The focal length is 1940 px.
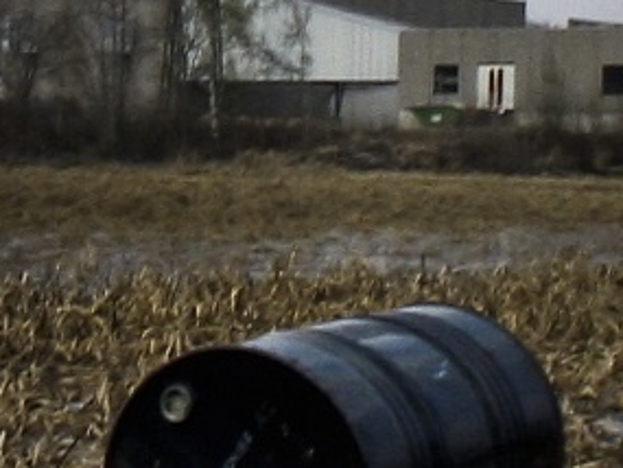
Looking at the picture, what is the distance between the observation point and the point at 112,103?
56763mm

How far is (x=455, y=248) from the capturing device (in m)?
22.0

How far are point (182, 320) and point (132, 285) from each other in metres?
2.57

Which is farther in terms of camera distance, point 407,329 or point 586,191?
point 586,191

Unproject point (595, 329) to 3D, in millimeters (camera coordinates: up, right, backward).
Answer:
(-604, 1804, -12342)

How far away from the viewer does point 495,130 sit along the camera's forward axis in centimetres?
5433

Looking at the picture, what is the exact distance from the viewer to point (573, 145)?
171 ft

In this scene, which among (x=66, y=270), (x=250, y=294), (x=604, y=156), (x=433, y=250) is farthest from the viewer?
(x=604, y=156)

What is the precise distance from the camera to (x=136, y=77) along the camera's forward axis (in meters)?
71.7

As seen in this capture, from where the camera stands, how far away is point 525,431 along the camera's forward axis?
19.5 ft

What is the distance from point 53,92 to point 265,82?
745 centimetres

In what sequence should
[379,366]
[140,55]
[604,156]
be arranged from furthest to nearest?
[140,55] → [604,156] → [379,366]

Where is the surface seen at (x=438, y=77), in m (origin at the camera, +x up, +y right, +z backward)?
(5.81, 4.72, -72.62)

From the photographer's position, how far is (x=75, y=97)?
204 ft

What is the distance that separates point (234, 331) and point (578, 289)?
475 cm

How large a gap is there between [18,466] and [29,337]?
15.6 ft

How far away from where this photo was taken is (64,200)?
28.0 meters

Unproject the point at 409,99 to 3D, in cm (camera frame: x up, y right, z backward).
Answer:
(503, 368, -7296)

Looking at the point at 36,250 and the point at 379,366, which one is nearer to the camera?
the point at 379,366

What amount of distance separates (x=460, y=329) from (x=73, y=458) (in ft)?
6.71

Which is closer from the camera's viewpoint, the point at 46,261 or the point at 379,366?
the point at 379,366

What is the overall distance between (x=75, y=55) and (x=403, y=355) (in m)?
61.8

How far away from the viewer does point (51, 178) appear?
116 feet
